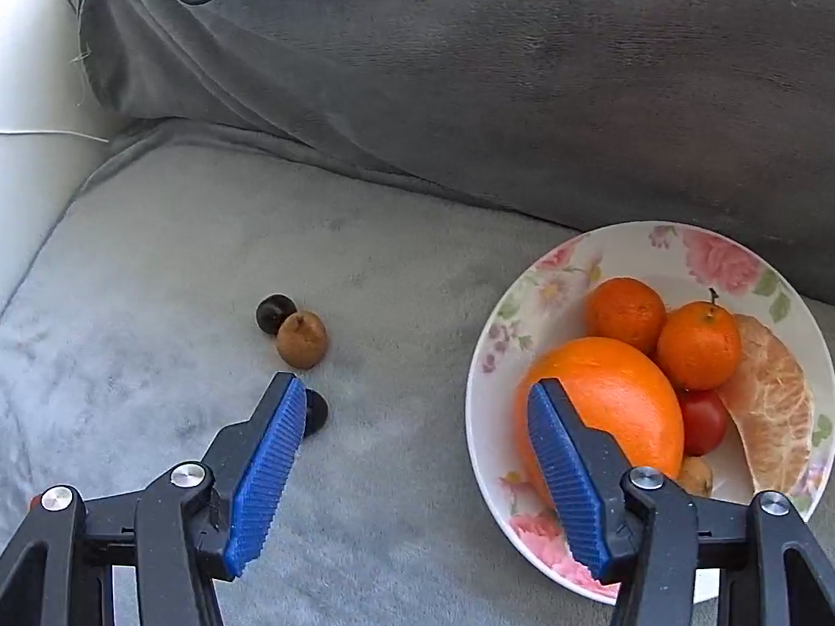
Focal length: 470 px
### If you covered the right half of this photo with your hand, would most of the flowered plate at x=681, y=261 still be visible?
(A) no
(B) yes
A

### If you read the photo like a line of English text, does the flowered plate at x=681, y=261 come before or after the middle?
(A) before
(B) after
B

